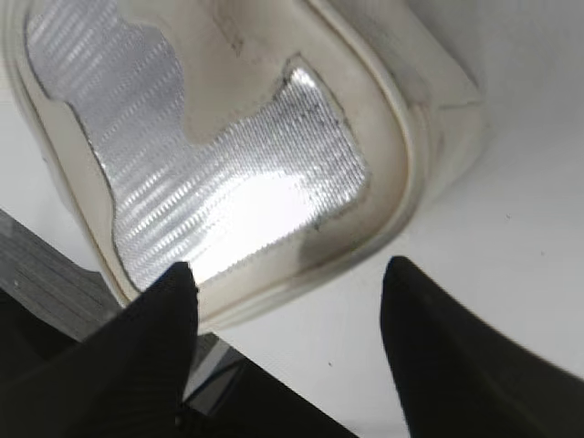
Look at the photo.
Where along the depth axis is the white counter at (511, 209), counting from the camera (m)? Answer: 0.23 metres
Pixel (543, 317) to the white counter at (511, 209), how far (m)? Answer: 0.06 metres
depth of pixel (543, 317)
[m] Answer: 0.23 metres
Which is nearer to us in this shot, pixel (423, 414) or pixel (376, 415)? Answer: pixel (423, 414)
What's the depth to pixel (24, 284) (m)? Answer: 1.82 metres
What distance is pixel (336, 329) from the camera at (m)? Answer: 0.29 metres
